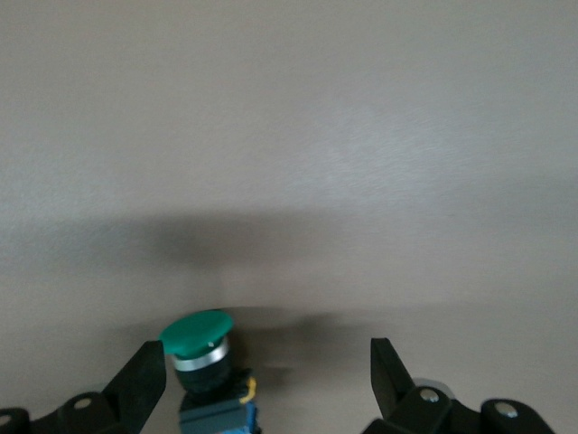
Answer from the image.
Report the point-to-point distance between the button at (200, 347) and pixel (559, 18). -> 25.1 centimetres
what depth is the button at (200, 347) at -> 16.7 centimetres
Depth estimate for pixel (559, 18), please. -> 18.4 centimetres
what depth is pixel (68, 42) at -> 18.7 centimetres
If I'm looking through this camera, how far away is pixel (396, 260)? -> 19.2 centimetres
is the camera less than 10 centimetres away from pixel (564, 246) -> No
